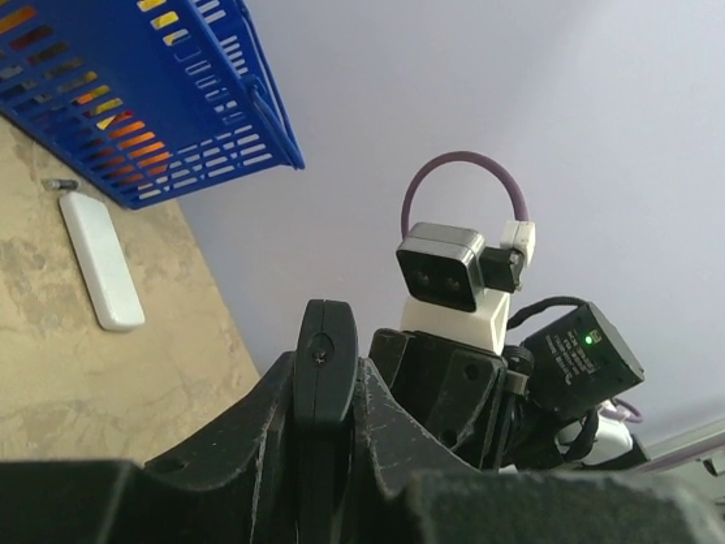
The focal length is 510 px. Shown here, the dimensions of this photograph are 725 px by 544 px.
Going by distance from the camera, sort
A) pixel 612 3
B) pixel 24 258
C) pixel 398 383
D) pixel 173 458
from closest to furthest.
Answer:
1. pixel 173 458
2. pixel 398 383
3. pixel 24 258
4. pixel 612 3

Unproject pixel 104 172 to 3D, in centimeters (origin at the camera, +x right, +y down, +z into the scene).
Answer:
(-26.3, -10.2, 51.4)

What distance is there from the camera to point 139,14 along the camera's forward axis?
0.380 metres

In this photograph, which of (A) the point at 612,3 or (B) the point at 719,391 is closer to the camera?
(A) the point at 612,3

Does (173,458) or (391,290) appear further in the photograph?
(391,290)

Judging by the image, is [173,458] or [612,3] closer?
[173,458]

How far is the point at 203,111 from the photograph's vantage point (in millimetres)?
476

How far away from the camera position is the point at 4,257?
365 millimetres

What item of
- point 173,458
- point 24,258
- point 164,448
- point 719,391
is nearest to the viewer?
point 173,458

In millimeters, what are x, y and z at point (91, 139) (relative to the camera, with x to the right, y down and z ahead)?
(-255, -124, 473)

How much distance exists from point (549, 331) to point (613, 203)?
0.527 metres

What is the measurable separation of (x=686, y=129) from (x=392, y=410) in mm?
816

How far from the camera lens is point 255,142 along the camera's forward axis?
52.5cm

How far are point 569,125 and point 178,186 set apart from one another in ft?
1.797

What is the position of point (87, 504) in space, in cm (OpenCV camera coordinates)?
(-1.8, 1.5, 3.2)

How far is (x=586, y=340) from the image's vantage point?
0.292 meters

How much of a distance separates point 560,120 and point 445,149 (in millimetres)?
169

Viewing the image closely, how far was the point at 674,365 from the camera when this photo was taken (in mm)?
768

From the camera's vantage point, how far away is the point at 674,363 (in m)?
0.768

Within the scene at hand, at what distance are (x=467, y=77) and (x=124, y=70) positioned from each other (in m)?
0.490

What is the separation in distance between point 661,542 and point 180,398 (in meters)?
0.543

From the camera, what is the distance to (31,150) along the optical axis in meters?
0.450

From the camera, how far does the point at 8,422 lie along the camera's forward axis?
1.014 ft
